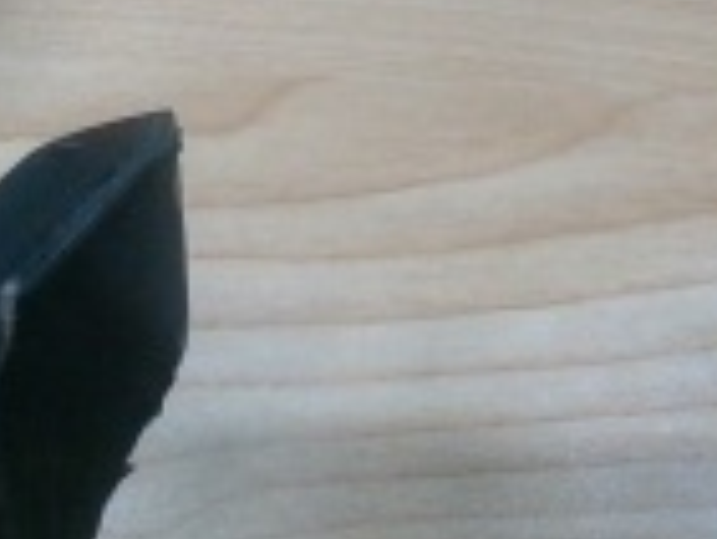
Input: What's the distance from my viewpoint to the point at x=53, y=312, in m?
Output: 0.075 m
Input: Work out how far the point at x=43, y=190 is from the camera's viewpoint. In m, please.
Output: 0.084 m
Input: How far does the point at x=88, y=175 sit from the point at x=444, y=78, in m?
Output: 0.095 m
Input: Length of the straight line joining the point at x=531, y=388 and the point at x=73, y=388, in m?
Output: 0.072 m
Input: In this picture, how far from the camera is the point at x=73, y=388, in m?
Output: 0.080 m
